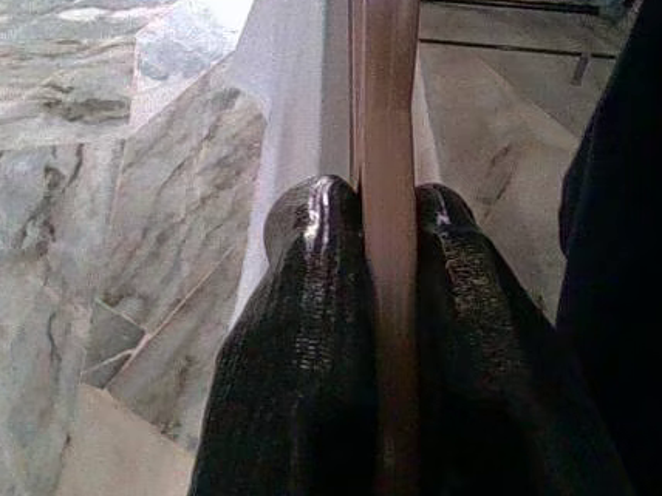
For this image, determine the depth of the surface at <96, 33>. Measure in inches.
48.5 in
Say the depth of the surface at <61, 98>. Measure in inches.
44.3 in
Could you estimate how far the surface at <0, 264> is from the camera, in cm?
92.9 cm
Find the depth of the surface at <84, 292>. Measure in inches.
35.5 in
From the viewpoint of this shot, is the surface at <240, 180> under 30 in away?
no
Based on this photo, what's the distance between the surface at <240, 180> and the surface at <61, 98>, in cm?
40.3 cm
